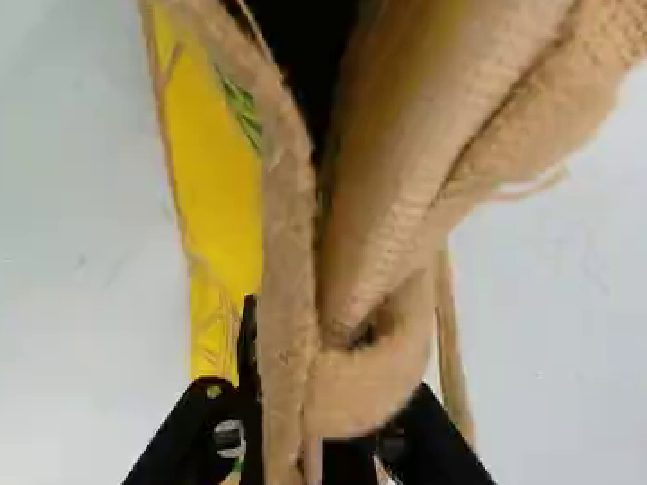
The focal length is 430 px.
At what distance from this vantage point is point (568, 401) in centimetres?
59.5

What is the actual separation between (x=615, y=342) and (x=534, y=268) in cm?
16.9

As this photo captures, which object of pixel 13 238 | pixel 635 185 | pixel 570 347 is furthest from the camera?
pixel 570 347

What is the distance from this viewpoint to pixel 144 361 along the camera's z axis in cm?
48.7

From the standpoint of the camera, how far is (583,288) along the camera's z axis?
532 mm

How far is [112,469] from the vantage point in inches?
21.01

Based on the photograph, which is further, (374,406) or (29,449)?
(29,449)

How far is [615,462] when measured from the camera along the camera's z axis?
651 millimetres

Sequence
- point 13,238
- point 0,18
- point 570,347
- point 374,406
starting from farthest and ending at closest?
point 570,347, point 13,238, point 0,18, point 374,406

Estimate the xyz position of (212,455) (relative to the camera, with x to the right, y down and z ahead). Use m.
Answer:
(-0.032, 0.060, 0.125)

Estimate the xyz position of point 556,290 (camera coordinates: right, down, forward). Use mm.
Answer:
(275, 55, 528)

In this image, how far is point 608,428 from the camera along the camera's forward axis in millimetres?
623

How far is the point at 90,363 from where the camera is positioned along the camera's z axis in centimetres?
47.8

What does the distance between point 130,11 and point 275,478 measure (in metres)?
0.39

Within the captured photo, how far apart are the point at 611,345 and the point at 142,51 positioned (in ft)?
2.11

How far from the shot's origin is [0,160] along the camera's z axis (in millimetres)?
389

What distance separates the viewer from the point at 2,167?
0.39 meters

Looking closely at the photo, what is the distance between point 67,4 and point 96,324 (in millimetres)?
318

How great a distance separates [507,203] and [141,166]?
15.20 inches

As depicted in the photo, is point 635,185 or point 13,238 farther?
point 635,185

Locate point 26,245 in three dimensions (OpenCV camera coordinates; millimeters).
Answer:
(-301, 2, 421)

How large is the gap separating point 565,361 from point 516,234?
19.9cm

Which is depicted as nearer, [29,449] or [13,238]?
[13,238]
